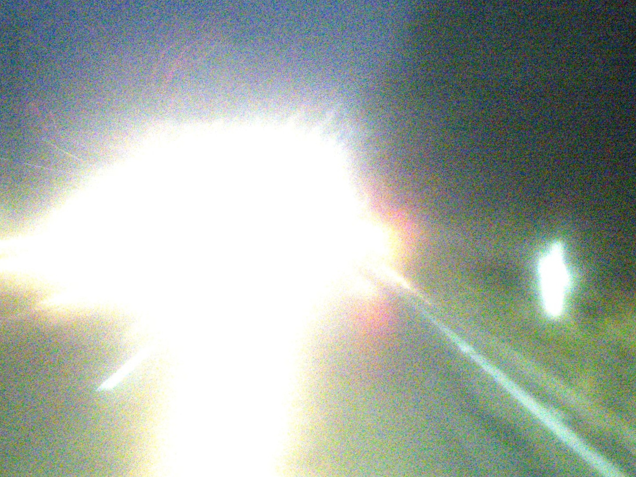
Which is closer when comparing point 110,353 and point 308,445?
point 308,445

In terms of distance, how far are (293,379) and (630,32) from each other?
20788 millimetres

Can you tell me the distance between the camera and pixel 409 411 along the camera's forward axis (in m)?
11.2

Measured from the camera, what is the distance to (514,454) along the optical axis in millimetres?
9520

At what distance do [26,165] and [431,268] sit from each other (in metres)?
16.8

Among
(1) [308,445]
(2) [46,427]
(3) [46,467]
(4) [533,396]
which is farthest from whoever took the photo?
(4) [533,396]

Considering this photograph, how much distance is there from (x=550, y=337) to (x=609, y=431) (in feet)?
18.7

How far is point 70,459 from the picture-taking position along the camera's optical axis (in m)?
9.11

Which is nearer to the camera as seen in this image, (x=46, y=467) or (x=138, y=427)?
(x=46, y=467)

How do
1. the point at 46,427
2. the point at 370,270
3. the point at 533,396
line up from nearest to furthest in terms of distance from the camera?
the point at 46,427, the point at 533,396, the point at 370,270

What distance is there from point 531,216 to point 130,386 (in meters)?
5.30

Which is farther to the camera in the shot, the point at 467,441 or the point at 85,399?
the point at 85,399

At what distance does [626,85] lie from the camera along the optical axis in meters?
36.3

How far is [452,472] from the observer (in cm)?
870

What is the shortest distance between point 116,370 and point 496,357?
410cm

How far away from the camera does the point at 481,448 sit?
9.48 meters

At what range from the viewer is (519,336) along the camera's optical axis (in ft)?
54.8

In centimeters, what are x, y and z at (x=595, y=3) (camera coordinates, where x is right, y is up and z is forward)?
(605, 509, 3295)

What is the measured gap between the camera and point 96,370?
14007 millimetres

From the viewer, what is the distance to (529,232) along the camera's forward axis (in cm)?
1649

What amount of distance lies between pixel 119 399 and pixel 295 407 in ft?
5.18

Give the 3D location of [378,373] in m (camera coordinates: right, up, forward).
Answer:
(0.54, -1.20, 13.53)

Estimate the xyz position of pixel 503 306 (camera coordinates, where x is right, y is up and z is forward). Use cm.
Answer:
(229, -83, 1867)
